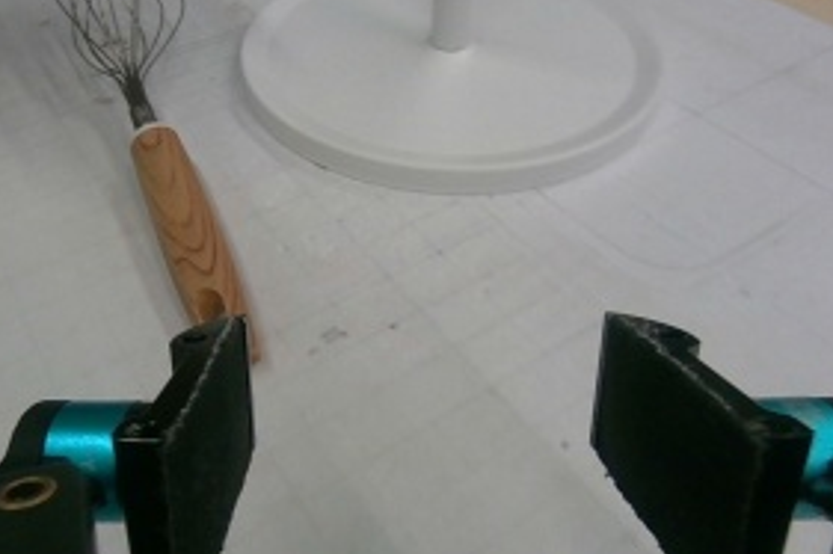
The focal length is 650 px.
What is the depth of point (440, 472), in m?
0.190
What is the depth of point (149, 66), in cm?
33.5
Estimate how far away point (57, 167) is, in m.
0.284
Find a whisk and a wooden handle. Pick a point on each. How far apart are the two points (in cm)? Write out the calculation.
Whisk: pixel (125, 19), depth ≈ 36.8 cm
Wooden handle: pixel (191, 241), depth ≈ 22.7 cm
Offset in the image plane ≈ 16.6 cm
Depth offset = 36.8 - 22.7 = 14.1 cm
Distance = √(offset in the image plane² + depth offset²) = √(16.6² + 14.1²) = 21.8 cm
